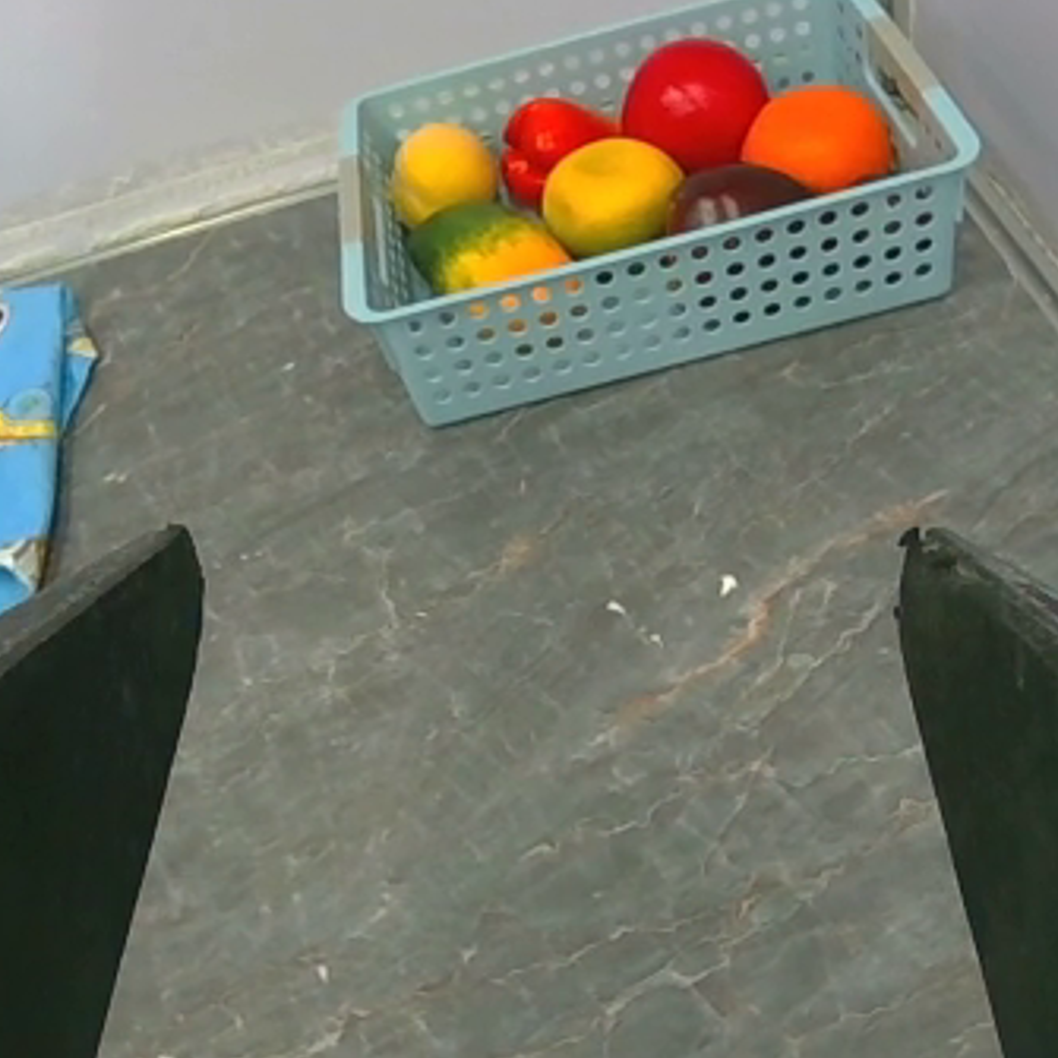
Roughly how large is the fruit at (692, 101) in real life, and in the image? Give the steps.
Actual span ≈ 6.8 cm
Edges: (636, 73), (746, 128)
Span in the image = √((746 - 636)² + (128 - 73)²) = 123 px
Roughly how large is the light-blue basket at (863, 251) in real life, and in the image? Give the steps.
Actual span ≈ 29.5 cm
Edges: (341, 279), (957, 112)
Span in the image = √((957 - 341)² + (279 - 112)²) = 638 px
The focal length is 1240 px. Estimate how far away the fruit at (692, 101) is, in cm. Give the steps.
Distance from the camera = focal length · actual span / span in the image = 1240 · 6.8 / 123 = 68.6 cm
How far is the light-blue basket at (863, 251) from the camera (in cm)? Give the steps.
Distance from the camera = focal length · actual span / span in the image = 1240 · 29.5 / 638 = 57.3 cm
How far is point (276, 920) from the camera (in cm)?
45.0
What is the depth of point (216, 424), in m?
0.655
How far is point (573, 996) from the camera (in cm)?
40.9
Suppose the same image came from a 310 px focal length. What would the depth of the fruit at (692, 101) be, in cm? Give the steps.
Distance from the camera = focal length · actual span / span in the image = 310 · 6.8 / 123 = 17.1 cm
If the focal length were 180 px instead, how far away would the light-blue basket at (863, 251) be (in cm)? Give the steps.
Distance from the camera = focal length · actual span / span in the image = 180 · 29.5 / 638 = 8.3 cm
